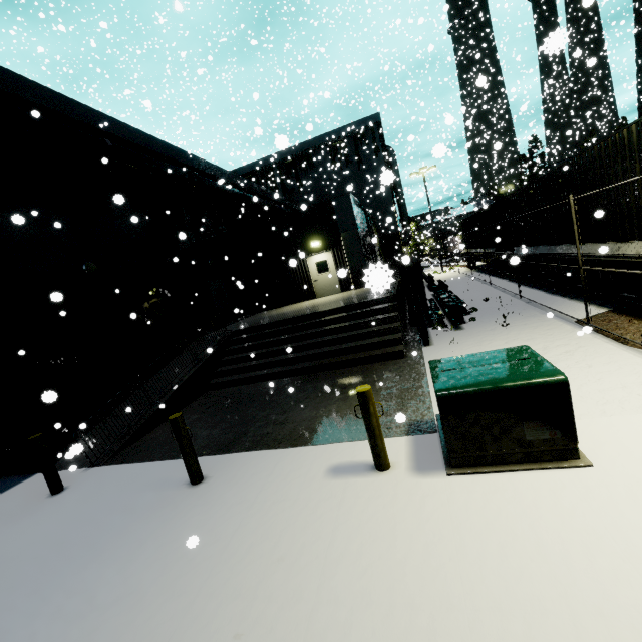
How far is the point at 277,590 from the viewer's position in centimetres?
299

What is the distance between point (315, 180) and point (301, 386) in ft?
96.1

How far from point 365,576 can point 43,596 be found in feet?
12.2

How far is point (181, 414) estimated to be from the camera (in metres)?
5.06

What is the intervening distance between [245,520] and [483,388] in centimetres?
332

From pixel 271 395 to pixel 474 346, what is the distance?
5625mm

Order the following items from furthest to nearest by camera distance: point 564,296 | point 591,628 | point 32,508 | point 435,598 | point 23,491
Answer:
point 564,296 → point 23,491 → point 32,508 → point 435,598 → point 591,628

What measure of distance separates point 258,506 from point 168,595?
1278 millimetres

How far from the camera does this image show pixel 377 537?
10.8 feet

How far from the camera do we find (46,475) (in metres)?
6.02

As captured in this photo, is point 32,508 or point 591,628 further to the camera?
point 32,508

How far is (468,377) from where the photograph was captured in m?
3.98

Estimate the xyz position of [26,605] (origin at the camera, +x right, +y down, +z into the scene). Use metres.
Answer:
(-3.29, 3.18, 3.59)

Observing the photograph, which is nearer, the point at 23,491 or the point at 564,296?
the point at 23,491

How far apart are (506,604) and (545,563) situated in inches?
20.2

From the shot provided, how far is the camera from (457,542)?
9.87 ft

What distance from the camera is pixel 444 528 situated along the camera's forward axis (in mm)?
3184

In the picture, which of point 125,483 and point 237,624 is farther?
point 125,483

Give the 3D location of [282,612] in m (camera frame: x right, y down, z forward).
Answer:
(-0.33, 2.52, 2.77)

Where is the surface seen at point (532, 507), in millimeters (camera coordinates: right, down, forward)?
(2088, 1840, 3174)

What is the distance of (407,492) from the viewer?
12.5 feet

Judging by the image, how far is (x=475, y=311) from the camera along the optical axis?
12.2 m

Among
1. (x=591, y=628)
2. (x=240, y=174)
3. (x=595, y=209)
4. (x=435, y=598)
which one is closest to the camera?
(x=591, y=628)
